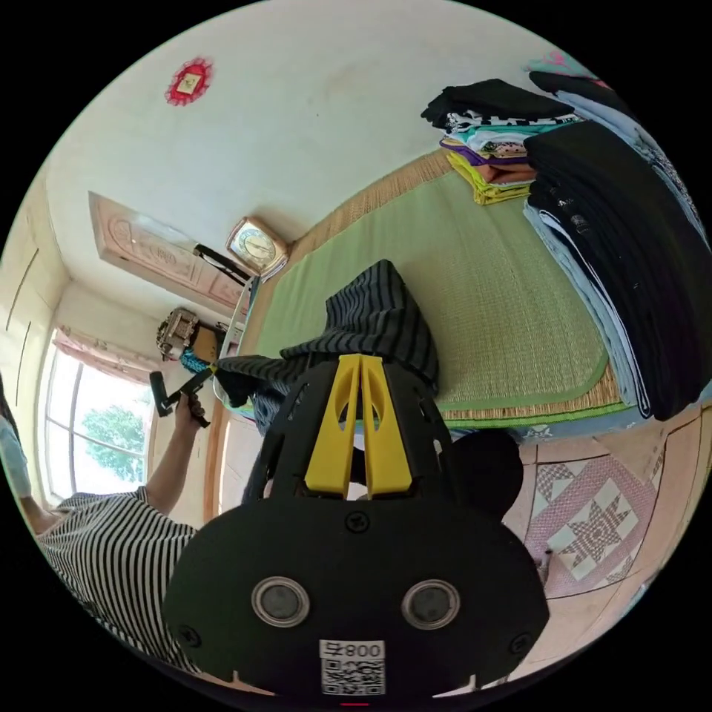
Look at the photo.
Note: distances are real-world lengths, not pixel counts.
The estimated distance from the point at (285, 254) to the point at (296, 236) is 4.5 in.
The estimated distance from the point at (224, 279) to the point at (336, 506) is 78.5 in.
The estimated distance from the point at (387, 188) to the point at (395, 477) is 34.7 in.
